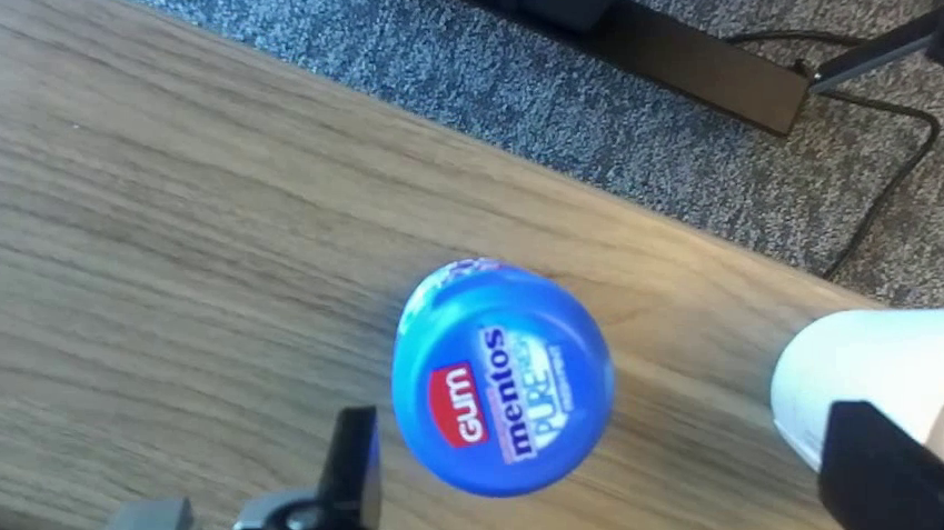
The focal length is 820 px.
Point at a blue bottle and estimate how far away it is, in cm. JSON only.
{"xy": [505, 379], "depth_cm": 18.3}
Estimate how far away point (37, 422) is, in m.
0.29
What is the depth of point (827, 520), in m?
0.30
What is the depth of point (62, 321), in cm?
28.9
